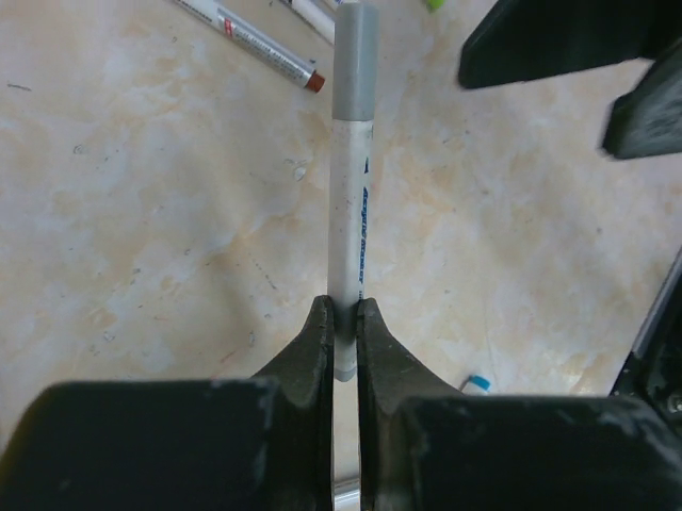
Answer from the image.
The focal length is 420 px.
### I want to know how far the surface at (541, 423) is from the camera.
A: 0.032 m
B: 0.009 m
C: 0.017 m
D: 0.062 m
A: 0.032 m

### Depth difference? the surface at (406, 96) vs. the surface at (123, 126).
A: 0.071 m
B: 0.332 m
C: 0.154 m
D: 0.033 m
A: 0.071 m

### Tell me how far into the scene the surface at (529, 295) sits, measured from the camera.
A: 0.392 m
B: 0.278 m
B: 0.278 m

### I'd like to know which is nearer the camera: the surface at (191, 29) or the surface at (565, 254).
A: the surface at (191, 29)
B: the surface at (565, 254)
A: the surface at (191, 29)

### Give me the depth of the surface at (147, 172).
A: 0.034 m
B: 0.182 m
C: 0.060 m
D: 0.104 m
B: 0.182 m

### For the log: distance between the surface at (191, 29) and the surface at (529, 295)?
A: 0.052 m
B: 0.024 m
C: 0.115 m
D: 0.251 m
D: 0.251 m

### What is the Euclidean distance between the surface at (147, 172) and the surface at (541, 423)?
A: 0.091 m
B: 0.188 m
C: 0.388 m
B: 0.188 m

